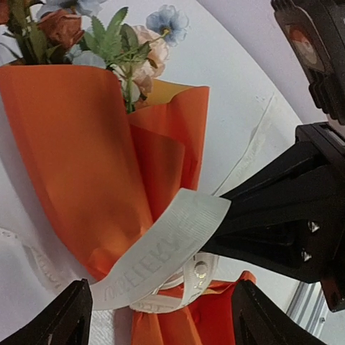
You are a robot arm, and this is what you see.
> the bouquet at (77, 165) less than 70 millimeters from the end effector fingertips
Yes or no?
No
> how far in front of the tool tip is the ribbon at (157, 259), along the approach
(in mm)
19 millimeters
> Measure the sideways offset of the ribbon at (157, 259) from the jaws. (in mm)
4 millimeters to the left
